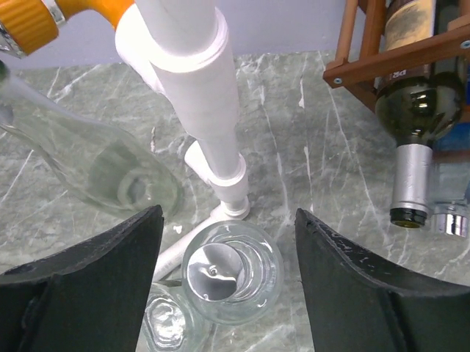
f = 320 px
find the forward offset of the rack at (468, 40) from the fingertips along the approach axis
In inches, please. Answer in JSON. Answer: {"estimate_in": 5.3}
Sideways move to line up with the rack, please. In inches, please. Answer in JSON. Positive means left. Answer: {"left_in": -6.5}
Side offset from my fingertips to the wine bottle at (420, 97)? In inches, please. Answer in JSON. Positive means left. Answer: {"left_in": -6.3}
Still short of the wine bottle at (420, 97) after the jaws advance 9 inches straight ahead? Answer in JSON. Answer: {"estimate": false}
